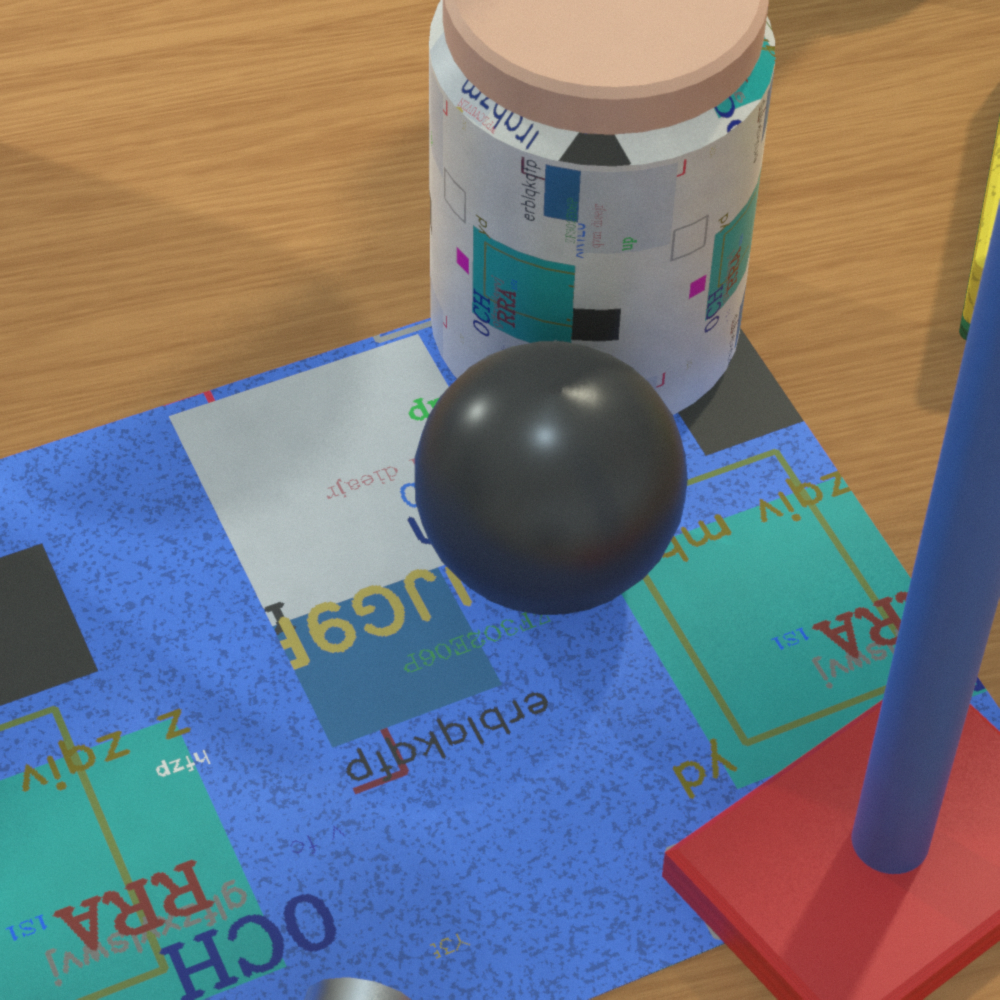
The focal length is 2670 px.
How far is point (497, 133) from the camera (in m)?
0.624
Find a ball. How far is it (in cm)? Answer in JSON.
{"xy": [550, 477], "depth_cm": 61.8}
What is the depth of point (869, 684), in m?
0.656
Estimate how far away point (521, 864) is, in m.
0.623
